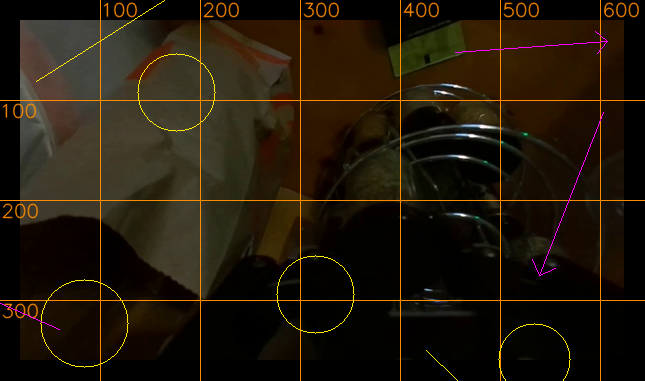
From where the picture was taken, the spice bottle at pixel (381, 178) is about 186 mm away.
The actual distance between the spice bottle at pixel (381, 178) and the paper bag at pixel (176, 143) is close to 102 mm.
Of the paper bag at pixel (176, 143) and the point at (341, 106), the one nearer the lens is the paper bag at pixel (176, 143).
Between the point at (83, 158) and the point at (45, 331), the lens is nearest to the point at (83, 158).
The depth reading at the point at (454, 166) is 230 mm.
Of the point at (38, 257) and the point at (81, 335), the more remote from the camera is the point at (81, 335).
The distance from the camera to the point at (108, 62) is 260 mm.
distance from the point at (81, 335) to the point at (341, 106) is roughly 283 mm
